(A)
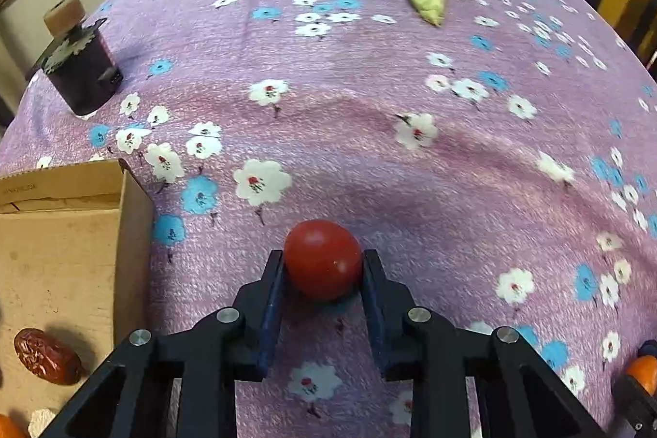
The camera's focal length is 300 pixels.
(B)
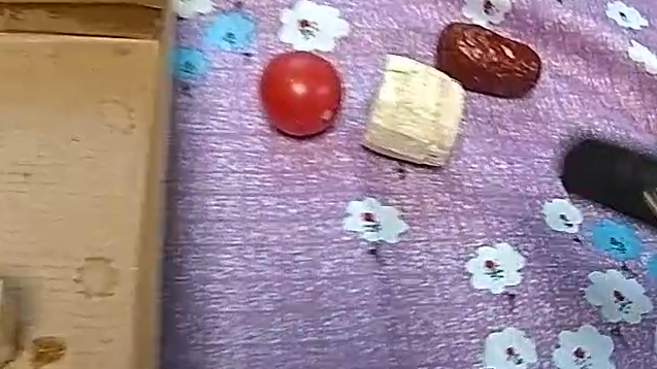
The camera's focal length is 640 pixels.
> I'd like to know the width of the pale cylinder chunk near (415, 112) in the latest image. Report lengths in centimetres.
3.1 centimetres.
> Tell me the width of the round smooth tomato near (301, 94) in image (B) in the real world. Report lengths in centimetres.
3.0 centimetres.
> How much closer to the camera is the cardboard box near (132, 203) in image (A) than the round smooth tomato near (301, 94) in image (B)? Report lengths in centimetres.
10.4 centimetres.
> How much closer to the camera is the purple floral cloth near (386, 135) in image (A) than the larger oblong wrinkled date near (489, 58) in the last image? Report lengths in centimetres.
8.6 centimetres.
